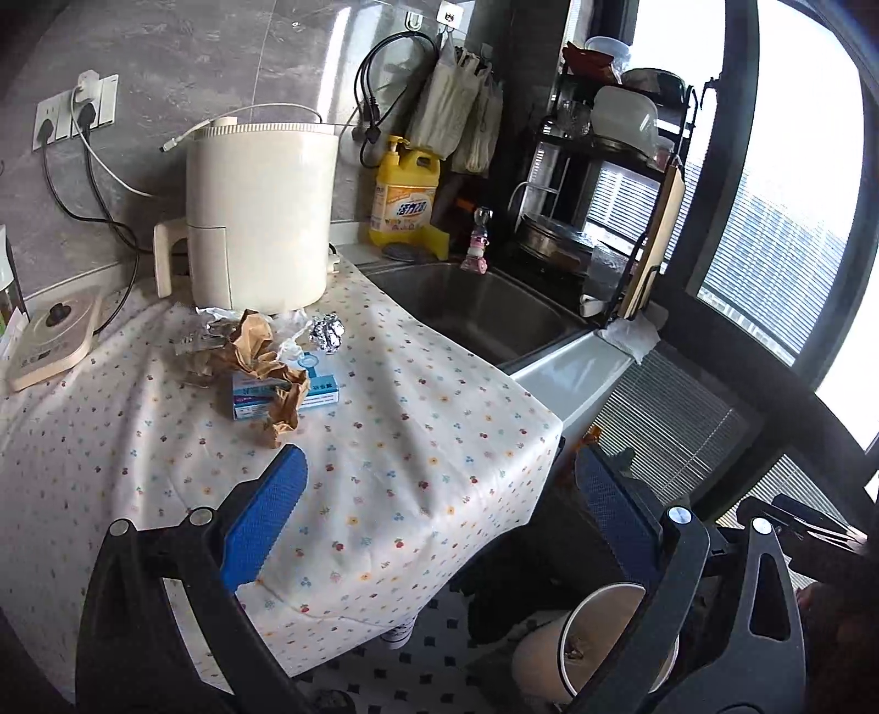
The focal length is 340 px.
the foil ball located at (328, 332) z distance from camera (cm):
37.3
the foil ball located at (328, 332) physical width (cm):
4.0
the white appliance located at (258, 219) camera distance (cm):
32.9
